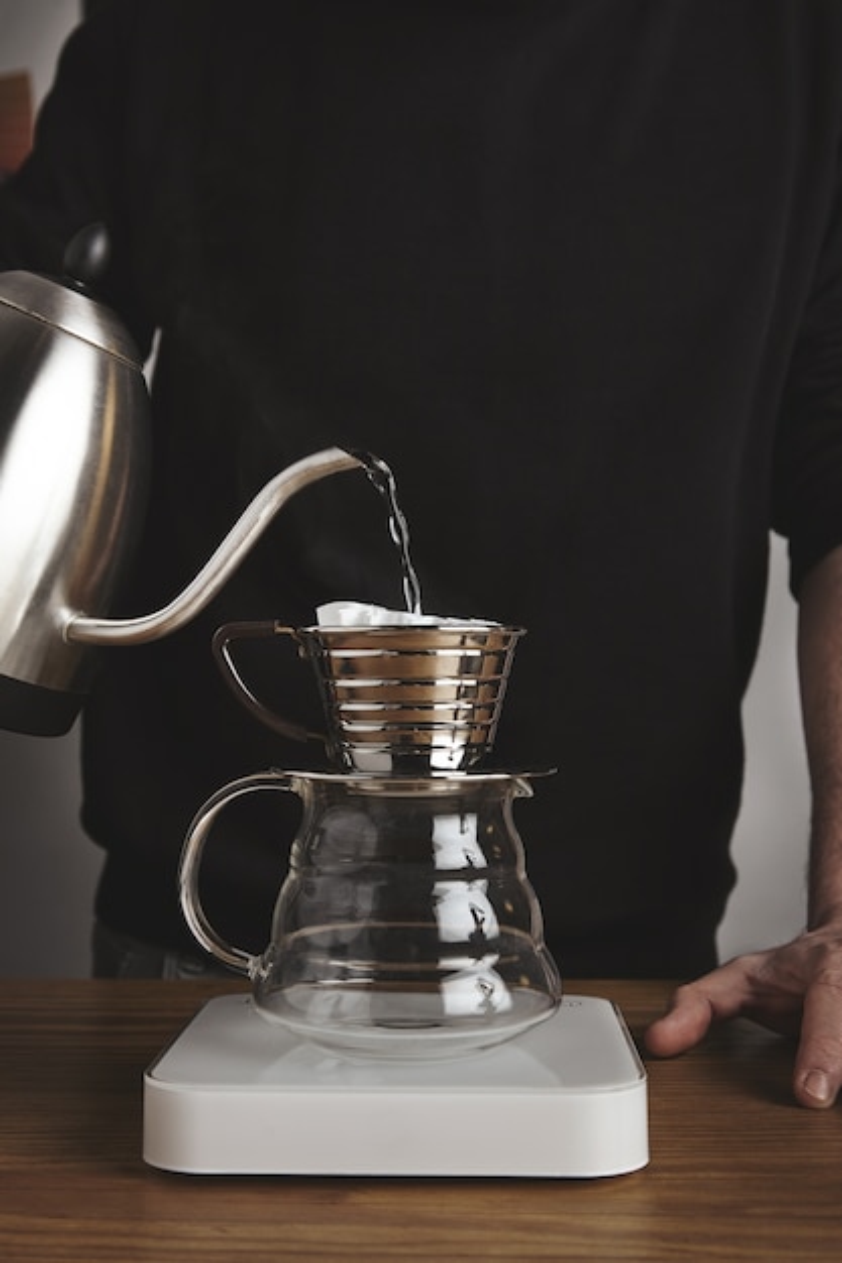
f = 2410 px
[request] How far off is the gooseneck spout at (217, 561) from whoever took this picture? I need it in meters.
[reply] 0.960 meters.
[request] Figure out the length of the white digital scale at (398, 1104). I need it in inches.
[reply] 7.1 inches.
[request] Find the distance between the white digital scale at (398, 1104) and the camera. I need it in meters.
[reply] 0.862 meters.
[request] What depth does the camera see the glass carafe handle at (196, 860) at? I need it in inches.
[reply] 36.8 inches.
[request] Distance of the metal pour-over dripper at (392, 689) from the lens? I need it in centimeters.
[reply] 90.2 centimeters.
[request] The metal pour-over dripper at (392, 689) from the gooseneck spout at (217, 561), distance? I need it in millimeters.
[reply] 104 millimeters.
